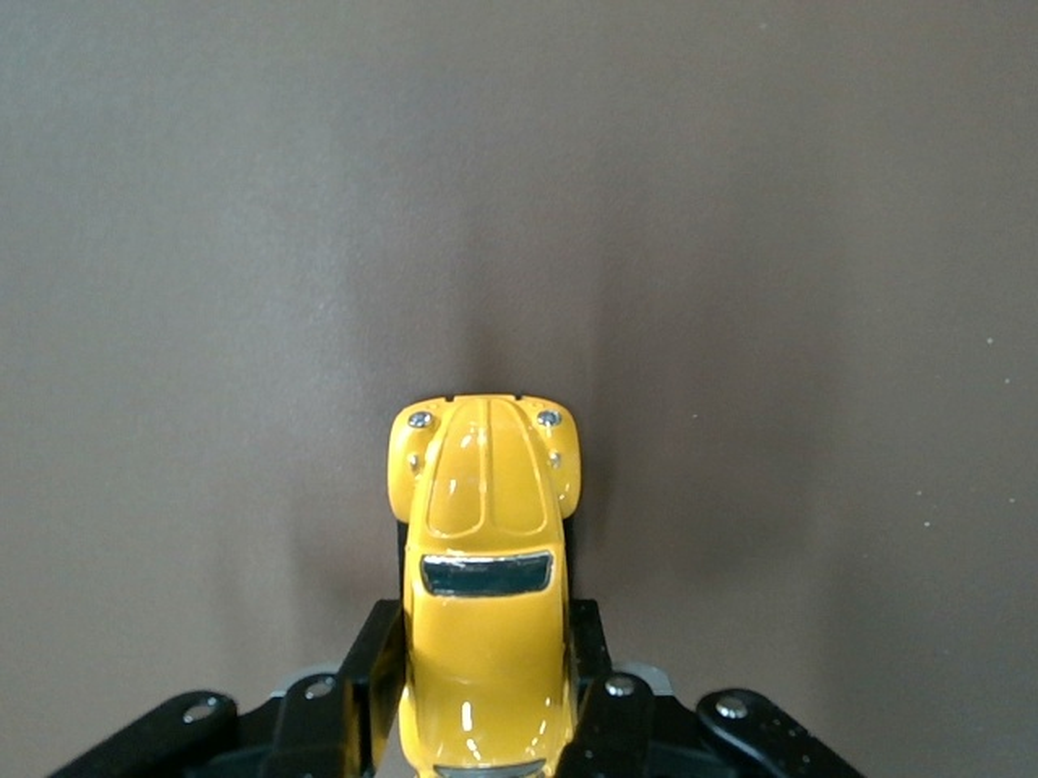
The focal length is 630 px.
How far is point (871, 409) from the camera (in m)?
0.18
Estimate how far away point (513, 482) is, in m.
0.15
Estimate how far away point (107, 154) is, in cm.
15.6
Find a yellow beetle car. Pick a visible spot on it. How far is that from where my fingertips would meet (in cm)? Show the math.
Where the fingertips would meet: at (484, 633), depth ≈ 16.4 cm
Yellow beetle car: at (484, 465), depth ≈ 14.6 cm
Ahead = object depth - fingertip depth = 14.6 - 16.4 = -1.8 cm
Right of the fingertips ≈ 0.1 cm
Down from the fingertips ≈ -4.6 cm
Straight-line distance = sqrt(ahead^2 + right^2 + down^2) = sqrt((-1.8)^2 + 0.1^2 + (-4.6)^2) = 4.9 cm
